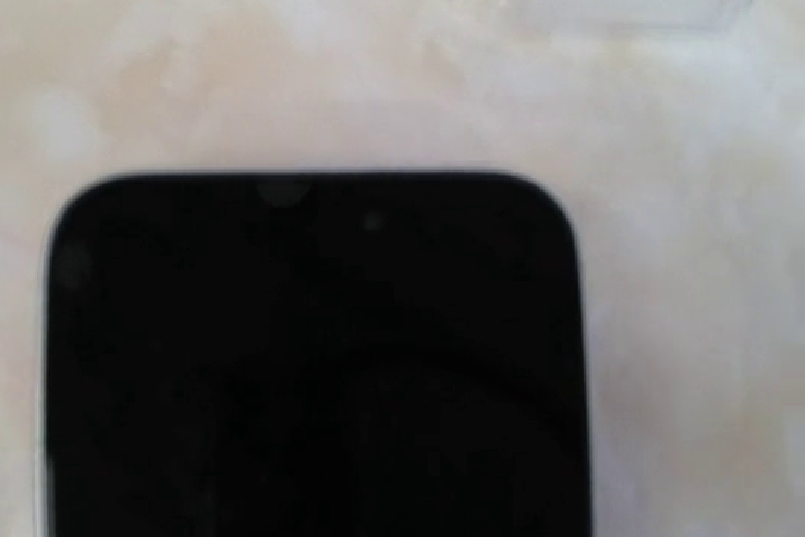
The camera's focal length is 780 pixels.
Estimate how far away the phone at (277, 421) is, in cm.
9.5
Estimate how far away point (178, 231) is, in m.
0.094
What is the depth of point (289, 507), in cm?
8.9
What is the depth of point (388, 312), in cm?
9.3
